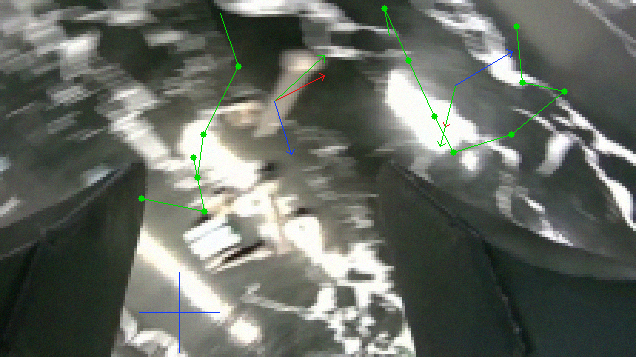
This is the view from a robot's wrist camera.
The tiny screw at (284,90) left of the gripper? No
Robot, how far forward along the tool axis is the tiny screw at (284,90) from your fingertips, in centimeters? Roughly 7.9 cm ahead of the tips.
